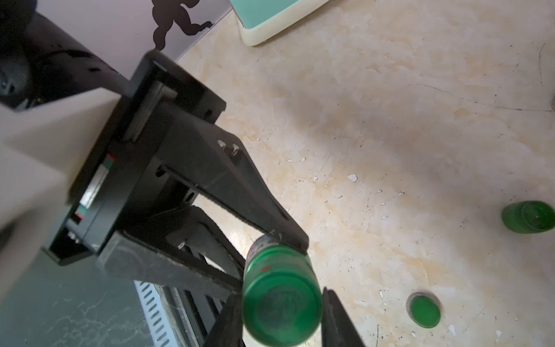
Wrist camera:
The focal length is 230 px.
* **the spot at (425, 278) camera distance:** 11.1 inches
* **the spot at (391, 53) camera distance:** 14.6 inches
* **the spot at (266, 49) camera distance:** 17.9 inches
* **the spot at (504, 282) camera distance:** 10.1 inches
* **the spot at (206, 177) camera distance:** 3.8 inches
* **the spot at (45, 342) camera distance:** 16.9 inches
